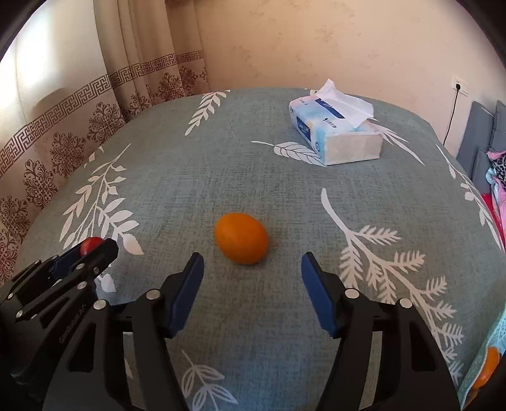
The tissue box at [337, 133] doesn't move. Which way, right or left, does the red fruit at [90, 243] need to travel in the image to reach it?
Answer:
right
Consider the red fruit at [90, 243]. Is the orange fruit at [242, 237] to its right or its left in the image?
Answer:
right
So to get the red fruit at [90, 243] to the tissue box at [337, 133], are we moving it closer to the camera or farther from the camera?
Answer:
farther
Is the orange fruit at [242, 237] small enough across to fit between gripper fingers set to 5.9cm?
Answer:
Yes.
If you start at the tissue box at [337, 133] and move toward the red fruit at [90, 243] in the picture, do you go down or up?
Answer:
down
